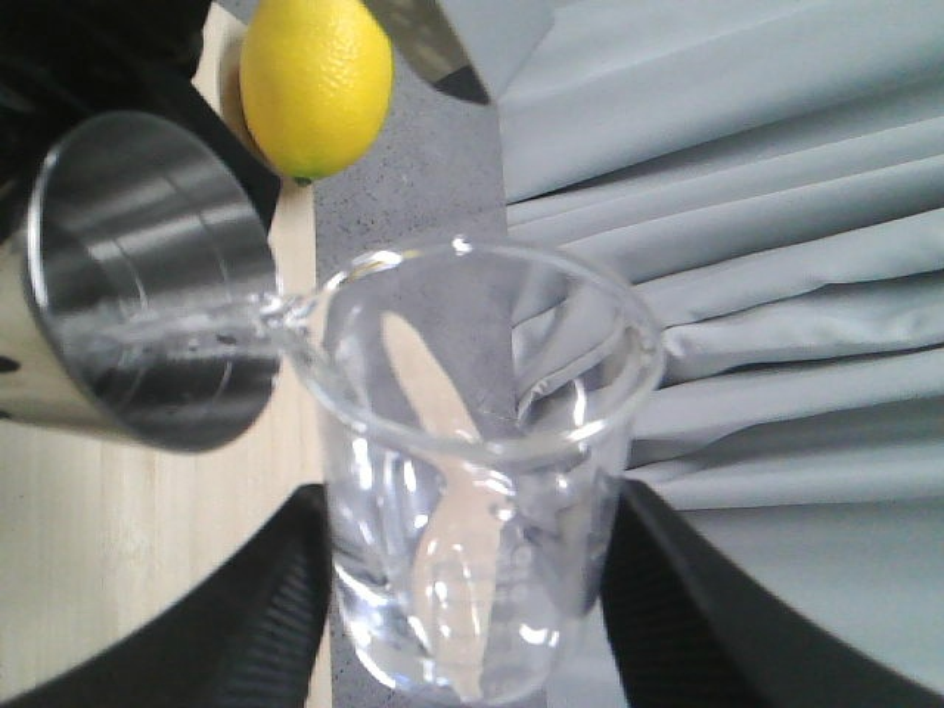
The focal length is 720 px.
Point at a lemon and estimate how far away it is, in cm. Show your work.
Pixel: (316, 59)
Endpoints: (241, 89), (391, 89)
Size in pixels = 391 - 241 = 150 px
Physical size: about 6.1 cm
Depth = focal length * physical size / size in pixels = 720 * 6.1 / 150 = 29.3 cm
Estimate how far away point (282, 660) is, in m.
0.09
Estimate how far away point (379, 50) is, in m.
0.30
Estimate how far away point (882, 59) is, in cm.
56.5
